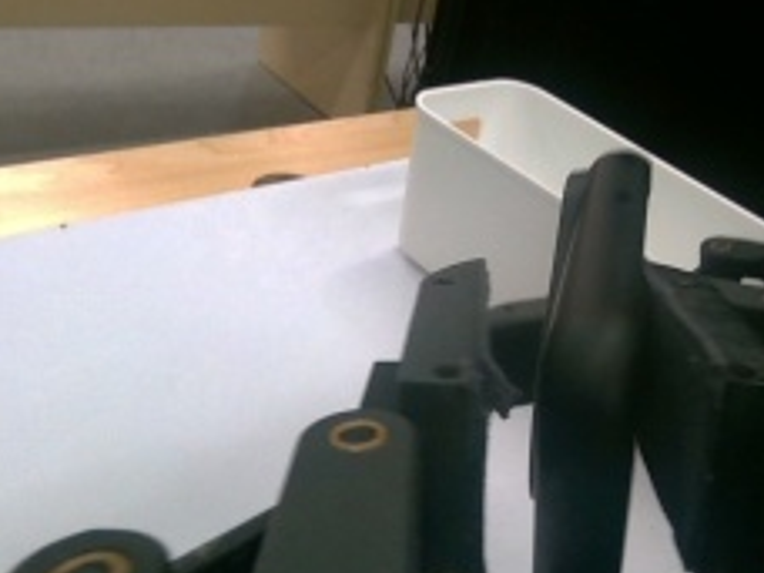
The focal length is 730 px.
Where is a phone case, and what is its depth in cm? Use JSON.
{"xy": [588, 400], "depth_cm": 10.2}
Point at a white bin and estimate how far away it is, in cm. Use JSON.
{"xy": [514, 182], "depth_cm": 34.6}
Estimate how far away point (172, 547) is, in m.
0.258
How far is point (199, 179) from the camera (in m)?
0.479
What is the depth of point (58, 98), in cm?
177.2
